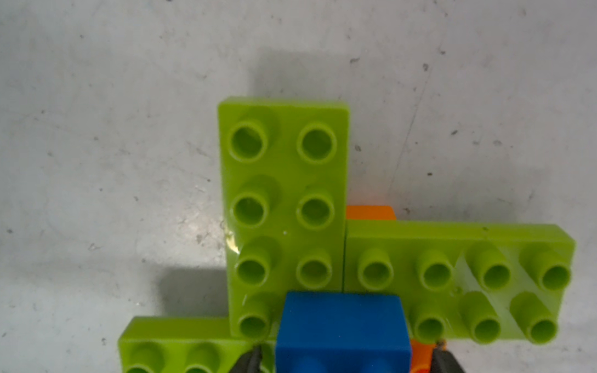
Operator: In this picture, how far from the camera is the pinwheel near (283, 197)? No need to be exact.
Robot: approx. 9 centimeters
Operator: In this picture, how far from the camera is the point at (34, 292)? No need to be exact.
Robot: approx. 13 centimeters
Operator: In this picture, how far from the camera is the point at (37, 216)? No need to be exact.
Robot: approx. 12 centimeters
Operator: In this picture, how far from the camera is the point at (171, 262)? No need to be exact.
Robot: approx. 13 centimeters
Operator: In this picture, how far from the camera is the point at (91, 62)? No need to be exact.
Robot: approx. 11 centimeters
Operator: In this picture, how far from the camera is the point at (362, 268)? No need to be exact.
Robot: approx. 10 centimeters
